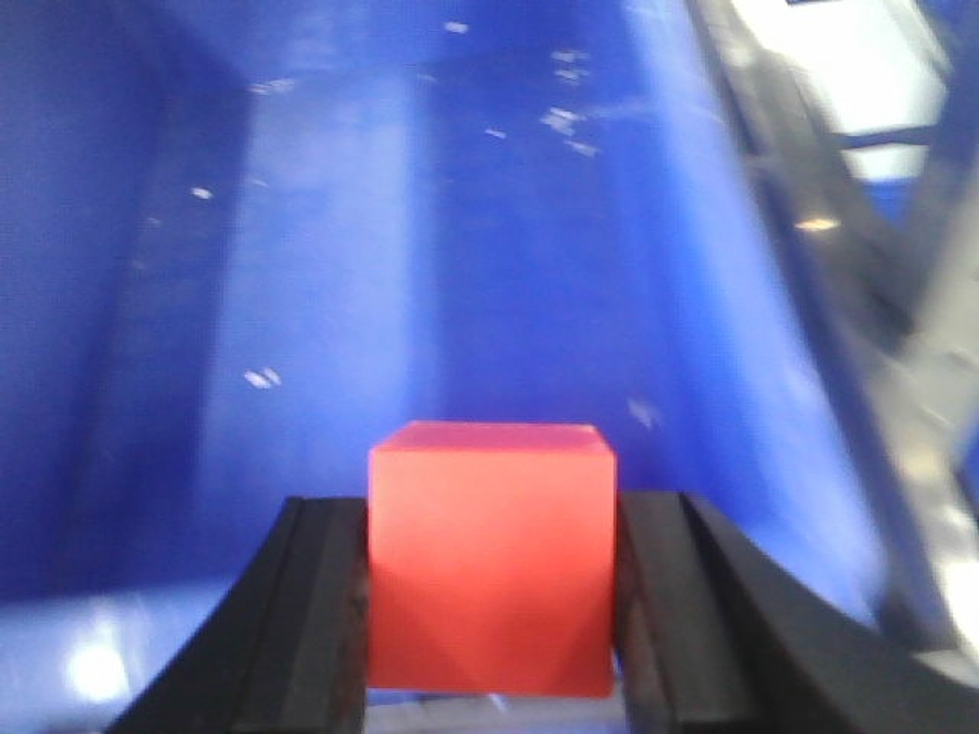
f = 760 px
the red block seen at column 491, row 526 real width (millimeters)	33
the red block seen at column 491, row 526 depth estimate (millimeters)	103
